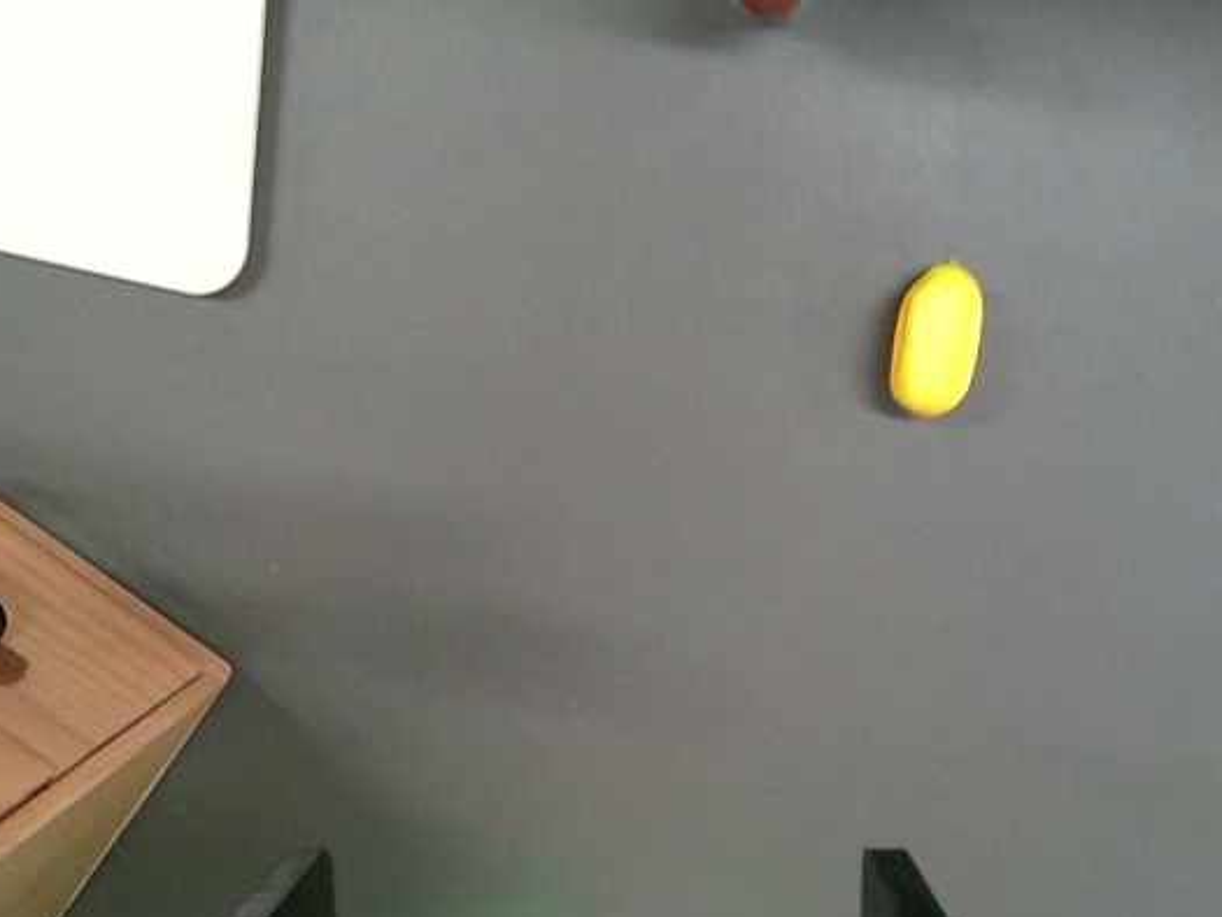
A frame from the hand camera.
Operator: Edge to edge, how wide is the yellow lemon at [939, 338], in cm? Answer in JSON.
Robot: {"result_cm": 4.7}
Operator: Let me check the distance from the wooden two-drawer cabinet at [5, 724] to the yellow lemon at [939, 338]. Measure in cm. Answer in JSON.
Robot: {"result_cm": 54.9}
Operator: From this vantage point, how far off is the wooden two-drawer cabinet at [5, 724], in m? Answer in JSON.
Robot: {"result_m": 0.477}
